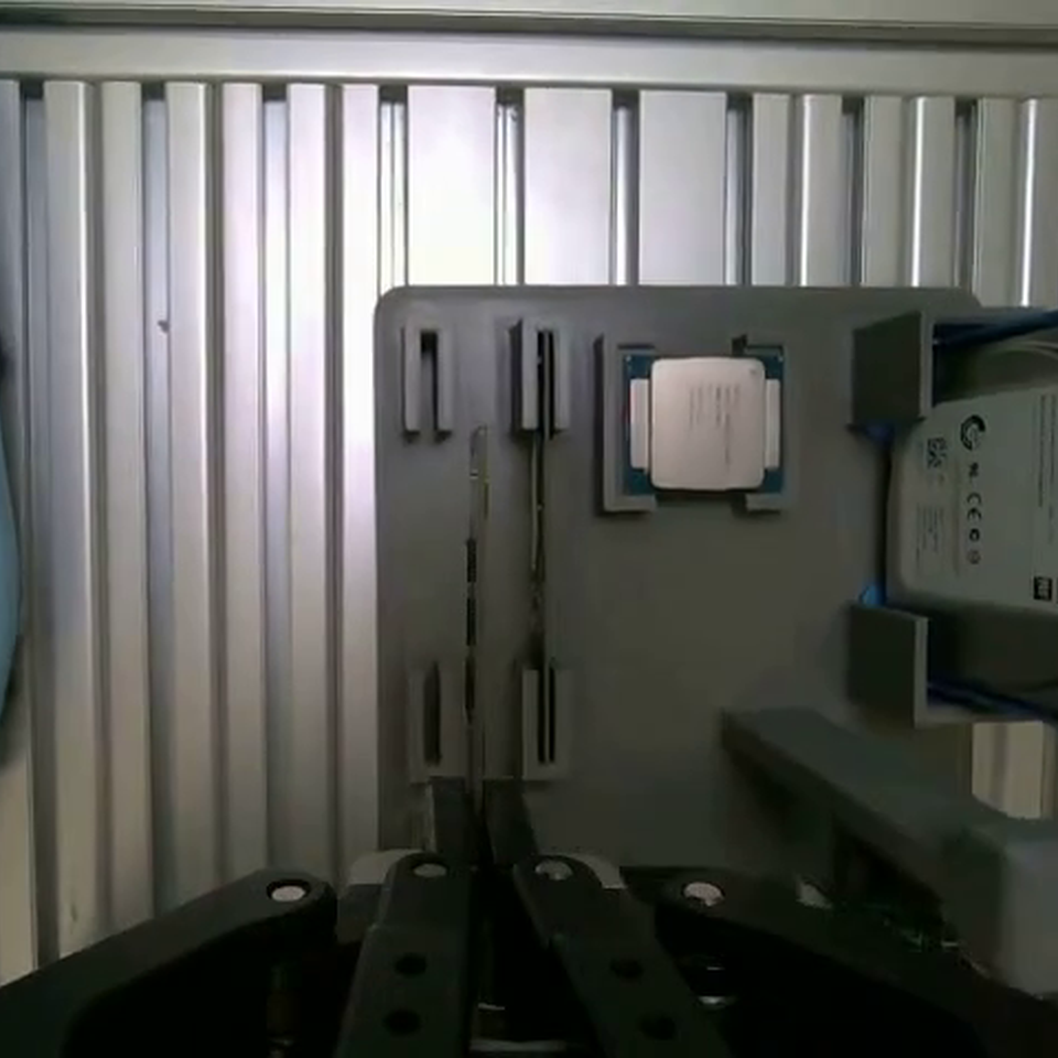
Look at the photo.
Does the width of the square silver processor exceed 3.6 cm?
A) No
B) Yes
B
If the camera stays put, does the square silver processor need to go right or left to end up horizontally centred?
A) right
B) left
B
